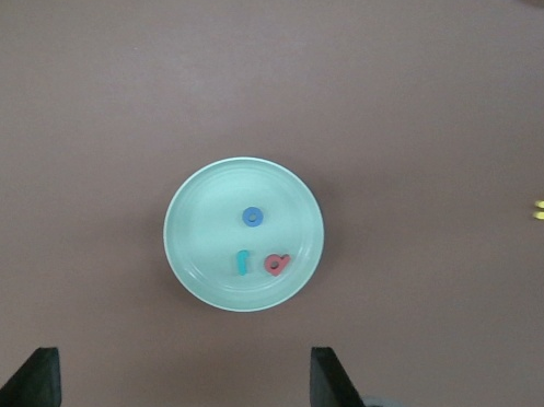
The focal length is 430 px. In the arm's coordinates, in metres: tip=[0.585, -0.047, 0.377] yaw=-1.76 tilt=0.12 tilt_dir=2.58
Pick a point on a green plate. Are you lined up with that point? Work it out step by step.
Green plate: pixel (208, 229)
Going straight down, the gripper lands at: (217, 187)
Offset right in the image ≈ -0.013 m
Offset up in the image ≈ -0.054 m
Image right, in the arm's axes = (cos(yaw), sin(yaw)) = (cos(-1.76), sin(-1.76)) = (-0.188, -0.982)
Image up, in the arm's axes = (-sin(yaw), cos(yaw)) = (0.982, -0.188)
Move = offset right · image right + offset up · image up = -0.013 · (-0.188, -0.982) + (-0.054) · (0.982, -0.188) = (-0.051, 0.023) m
Target = tip + move = (0.585, -0.047) + (-0.051, 0.023) = (0.534, -0.024) m
Length of the move = √((-0.051)² + 0.023²) = 0.056 m
Lined up (within 0.02 m)? 0.056 ≥ 0.02, so no
